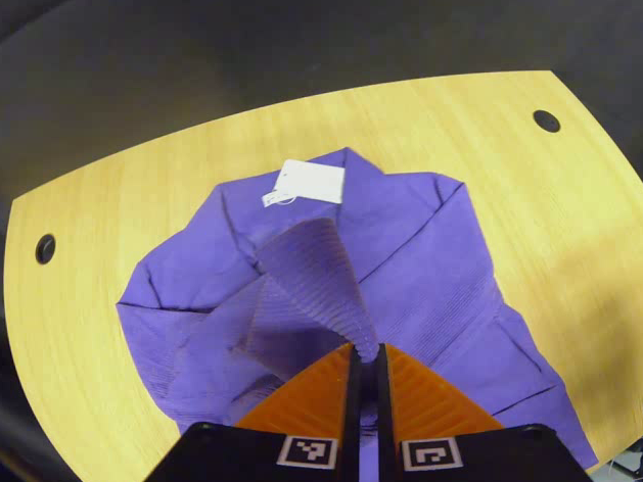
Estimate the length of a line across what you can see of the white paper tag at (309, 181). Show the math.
True size ≈ 9.1 cm
Endpoints: (275, 183), (344, 180)
Size in the image = √((344 - 275)² + (183 - 180)²) = 69 px
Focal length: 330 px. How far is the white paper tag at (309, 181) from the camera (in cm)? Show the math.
Distance = focal length × true size / size in the image = 330 × 9.1 / 69 = 43.5 cm
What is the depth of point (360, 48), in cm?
38.0
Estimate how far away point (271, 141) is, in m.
0.447
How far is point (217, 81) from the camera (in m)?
0.356
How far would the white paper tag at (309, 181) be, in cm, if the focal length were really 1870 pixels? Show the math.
Distance = focal length × true size / size in the image = 1870 × 9.1 / 69 = 246.6 cm
